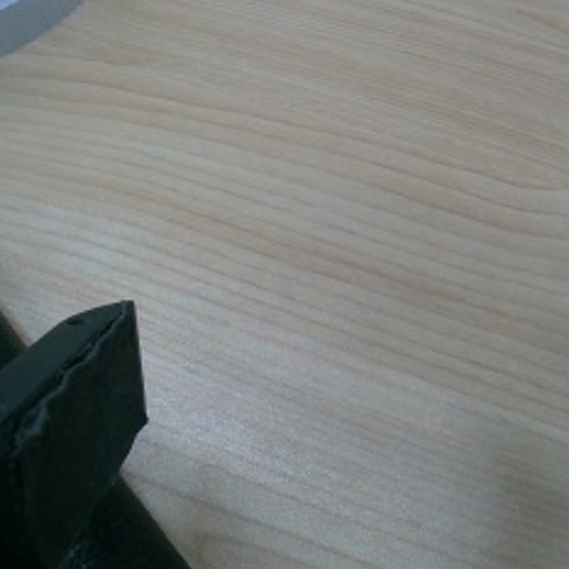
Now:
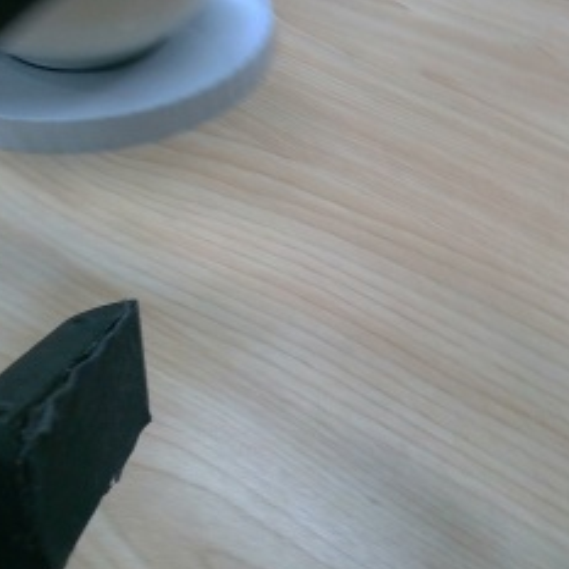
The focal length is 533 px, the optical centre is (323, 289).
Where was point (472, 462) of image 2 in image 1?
[304, 316]
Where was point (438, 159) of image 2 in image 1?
[275, 40]
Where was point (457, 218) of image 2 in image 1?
[294, 92]
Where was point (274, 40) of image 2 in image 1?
out of view
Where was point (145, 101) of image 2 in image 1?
out of view
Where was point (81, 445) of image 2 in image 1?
on the gripper
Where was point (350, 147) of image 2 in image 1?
[182, 43]
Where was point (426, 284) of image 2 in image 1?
[259, 159]
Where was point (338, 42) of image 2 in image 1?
out of view
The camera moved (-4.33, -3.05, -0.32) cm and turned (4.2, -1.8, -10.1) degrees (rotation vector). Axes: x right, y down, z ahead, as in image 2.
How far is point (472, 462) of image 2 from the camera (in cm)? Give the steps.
Same point in image 1: (304, 316)
Lens distortion: small
With the camera's turn undone = (304, 316) rotated by (-4.2, 1.8, 10.1) degrees = (313, 353)
Parallax in x = 313 - 472 = -159 px
Pixels from centre = 313 - 323 = -10 px
Depth = (focal length * move right - pixels from centre * move ahead) / parallax = (533 * (-4.33) - (-10) * (-0.32)) / (-159) = (-2307.89 - 3.2) / (-159) = -2311.09 / (-159) = 14.5 cm
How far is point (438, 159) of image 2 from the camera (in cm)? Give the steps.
Same point in image 1: (275, 40)
Lens distortion: small
With the camera's turn undone = (275, 40) rotated by (-4.2, 1.8, 10.1) degrees = (333, 83)
Parallax in x = 333 - 438 = -105 px
Pixels from centre = 333 - 323 = 10 px
Depth = (focal length * move right - pixels from centre * move ahead) / parallax = (533 * (-4.33) - 10 * (-0.32)) / (-105) = (-2307.89 - (-3.2)) / (-105) = -2304.69 / (-105) = 21.9 cm
